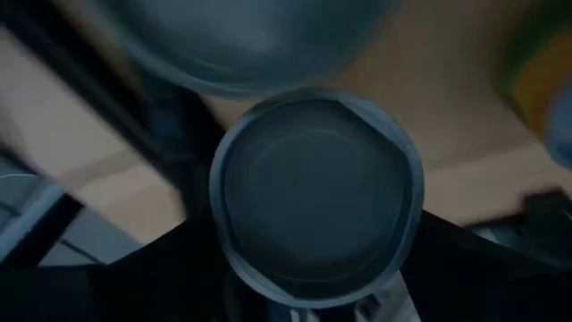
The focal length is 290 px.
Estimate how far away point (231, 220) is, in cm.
9.3
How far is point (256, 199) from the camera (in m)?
0.093
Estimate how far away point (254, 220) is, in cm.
9.3
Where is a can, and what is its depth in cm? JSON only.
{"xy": [315, 193], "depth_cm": 9.2}
